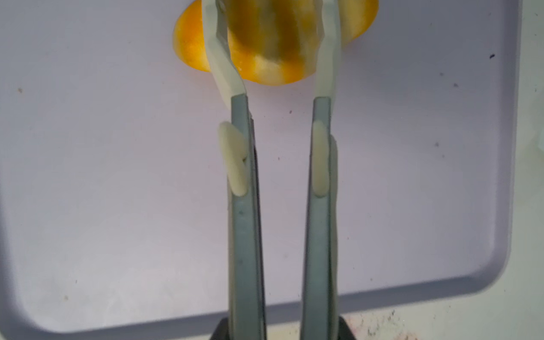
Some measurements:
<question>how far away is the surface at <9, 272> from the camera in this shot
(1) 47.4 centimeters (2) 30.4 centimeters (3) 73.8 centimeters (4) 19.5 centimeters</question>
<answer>4</answer>
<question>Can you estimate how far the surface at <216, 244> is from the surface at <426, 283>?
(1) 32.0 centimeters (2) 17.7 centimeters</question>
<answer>2</answer>
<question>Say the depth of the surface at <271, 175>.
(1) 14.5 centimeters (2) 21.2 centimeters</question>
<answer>2</answer>
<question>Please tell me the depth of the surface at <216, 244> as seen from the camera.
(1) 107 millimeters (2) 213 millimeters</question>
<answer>2</answer>
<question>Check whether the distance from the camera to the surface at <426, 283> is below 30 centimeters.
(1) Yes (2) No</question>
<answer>1</answer>
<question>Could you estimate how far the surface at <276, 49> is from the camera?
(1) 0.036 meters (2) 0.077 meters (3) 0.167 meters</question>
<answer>3</answer>
